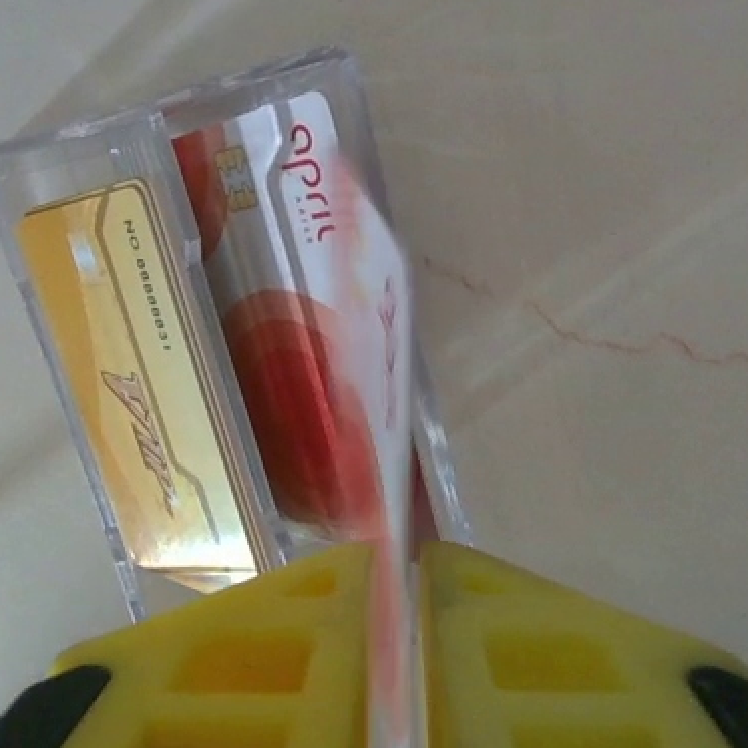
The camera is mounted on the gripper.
[request] Which direction, right or left in the image, do you nudge the orange-yellow card at pixel <141, 401> to move it farther from the red-and-white card at pixel <302, 320>? Answer in JSON.
[reply] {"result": "left"}
[request] Scanning the image from right to left, is the red-and-white card at pixel <302, 320> passed before the orange-yellow card at pixel <141, 401>? Answer in JSON.
[reply] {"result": "yes"}
